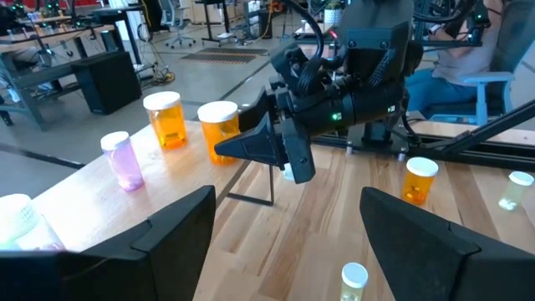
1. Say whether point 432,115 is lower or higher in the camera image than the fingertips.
higher
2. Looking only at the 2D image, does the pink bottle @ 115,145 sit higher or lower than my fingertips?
higher
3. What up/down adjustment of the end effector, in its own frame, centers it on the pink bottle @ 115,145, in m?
down 0.029 meters
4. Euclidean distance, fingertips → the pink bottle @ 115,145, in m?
~0.230 meters
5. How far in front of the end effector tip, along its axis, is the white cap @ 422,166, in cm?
~30.5 centimeters
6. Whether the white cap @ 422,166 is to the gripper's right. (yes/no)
yes
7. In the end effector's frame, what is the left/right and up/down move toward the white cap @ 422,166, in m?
right 0.236 meters, down 0.114 meters
